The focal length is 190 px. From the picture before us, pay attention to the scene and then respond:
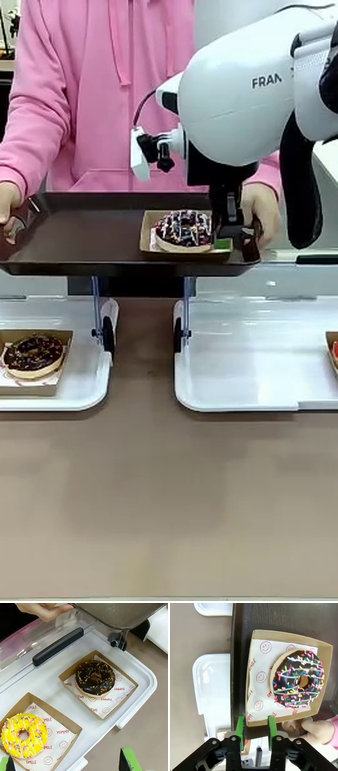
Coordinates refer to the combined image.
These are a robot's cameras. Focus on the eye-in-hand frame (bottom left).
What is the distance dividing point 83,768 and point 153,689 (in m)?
0.248

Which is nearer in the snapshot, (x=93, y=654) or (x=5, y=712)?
(x=5, y=712)

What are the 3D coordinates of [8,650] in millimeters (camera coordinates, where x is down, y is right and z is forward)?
(-57, -114, 275)

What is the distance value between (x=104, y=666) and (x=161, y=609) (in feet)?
1.400

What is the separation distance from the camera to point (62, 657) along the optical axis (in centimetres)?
49.6

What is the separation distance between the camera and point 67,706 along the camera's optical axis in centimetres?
42.7

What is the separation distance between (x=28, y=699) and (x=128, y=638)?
13.83 inches

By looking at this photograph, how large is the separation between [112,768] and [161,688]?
250mm

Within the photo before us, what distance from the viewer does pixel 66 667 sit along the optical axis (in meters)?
0.480

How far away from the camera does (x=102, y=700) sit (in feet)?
1.456

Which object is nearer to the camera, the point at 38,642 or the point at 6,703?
the point at 38,642

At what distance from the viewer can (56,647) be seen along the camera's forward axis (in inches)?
10.30

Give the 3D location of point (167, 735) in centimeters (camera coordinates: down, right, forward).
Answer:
(11.3, 20.3, 42.6)

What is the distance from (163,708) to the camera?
462mm

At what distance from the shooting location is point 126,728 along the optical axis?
0.423 metres

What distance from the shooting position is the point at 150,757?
0.395 m

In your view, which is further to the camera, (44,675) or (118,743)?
(44,675)
